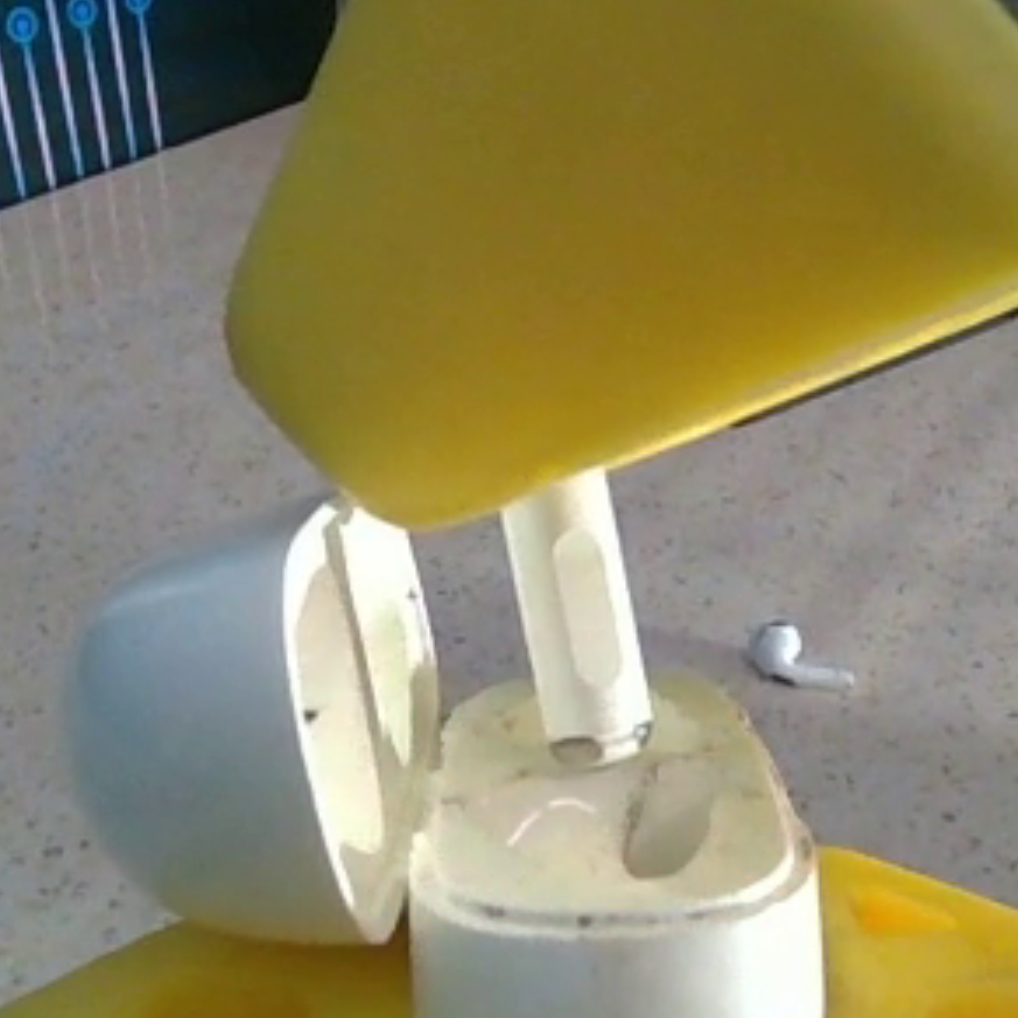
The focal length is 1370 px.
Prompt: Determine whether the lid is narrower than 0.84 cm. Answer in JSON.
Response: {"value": false}

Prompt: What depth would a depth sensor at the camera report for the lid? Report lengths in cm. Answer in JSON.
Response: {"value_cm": 5.9}

